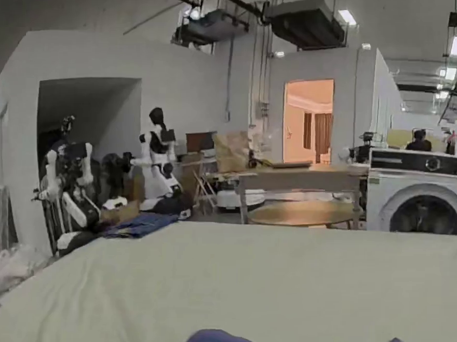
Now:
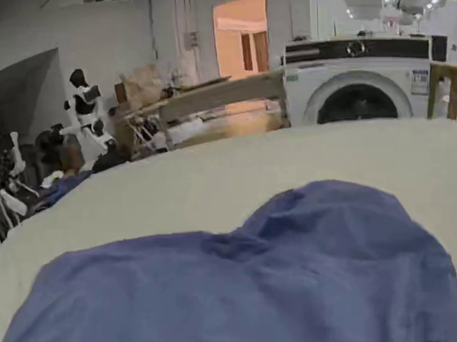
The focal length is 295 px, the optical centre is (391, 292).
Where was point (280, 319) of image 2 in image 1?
out of view
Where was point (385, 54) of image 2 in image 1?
[456, 171]
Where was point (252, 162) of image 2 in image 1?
[360, 263]
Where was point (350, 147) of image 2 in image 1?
[441, 265]
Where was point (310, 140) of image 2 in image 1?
[403, 250]
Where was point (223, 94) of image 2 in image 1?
[306, 179]
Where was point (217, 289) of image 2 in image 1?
out of view
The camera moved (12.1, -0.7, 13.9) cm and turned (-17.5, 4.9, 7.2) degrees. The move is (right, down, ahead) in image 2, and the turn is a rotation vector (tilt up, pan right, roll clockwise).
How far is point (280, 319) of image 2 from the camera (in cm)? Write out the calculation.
Same point in image 1: out of view, so can't triangulate
Depth: about 21.7 cm
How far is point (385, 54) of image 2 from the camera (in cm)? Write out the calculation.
Same point in image 1: (456, 171)
Lens distortion: too large to triangulate
Depth: about 90.0 cm
